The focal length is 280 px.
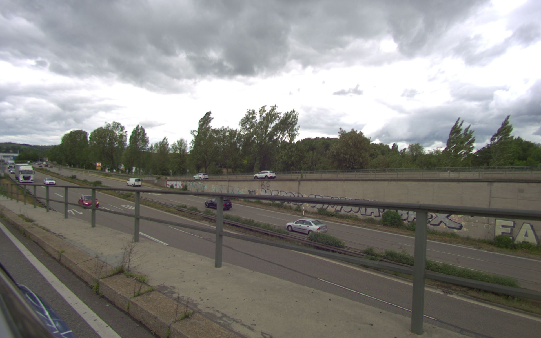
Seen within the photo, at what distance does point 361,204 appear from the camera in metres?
34.7

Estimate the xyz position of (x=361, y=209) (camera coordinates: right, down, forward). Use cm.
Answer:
(1169, 499, 3459)

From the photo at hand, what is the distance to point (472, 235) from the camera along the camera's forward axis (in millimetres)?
27240

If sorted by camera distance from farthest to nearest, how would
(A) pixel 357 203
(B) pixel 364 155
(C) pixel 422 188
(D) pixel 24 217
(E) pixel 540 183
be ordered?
(B) pixel 364 155 → (A) pixel 357 203 → (C) pixel 422 188 → (E) pixel 540 183 → (D) pixel 24 217

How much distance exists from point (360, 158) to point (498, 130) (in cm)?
1685

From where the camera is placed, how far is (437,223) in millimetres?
29178

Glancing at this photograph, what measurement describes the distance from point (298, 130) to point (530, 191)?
49.3 metres

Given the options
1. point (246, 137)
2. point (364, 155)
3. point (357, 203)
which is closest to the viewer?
point (357, 203)

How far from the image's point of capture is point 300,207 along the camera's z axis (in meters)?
40.6

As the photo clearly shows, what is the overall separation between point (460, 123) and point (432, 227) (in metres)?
15.7

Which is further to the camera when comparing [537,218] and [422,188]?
[422,188]

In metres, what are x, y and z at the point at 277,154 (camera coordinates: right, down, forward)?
(2.57, -3.09, 64.95)

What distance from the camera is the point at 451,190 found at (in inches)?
1119

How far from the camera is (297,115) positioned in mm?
65278

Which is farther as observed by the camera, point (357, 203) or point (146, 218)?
point (357, 203)

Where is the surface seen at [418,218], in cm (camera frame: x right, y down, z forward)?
(1645, 534, 3040)

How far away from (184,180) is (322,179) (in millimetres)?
47346

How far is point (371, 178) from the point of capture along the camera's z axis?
4032 centimetres

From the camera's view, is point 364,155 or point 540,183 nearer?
point 540,183

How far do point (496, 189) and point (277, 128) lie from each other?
44.2 meters

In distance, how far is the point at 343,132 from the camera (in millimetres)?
46780

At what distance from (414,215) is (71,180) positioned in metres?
81.6

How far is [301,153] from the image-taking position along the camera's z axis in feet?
180
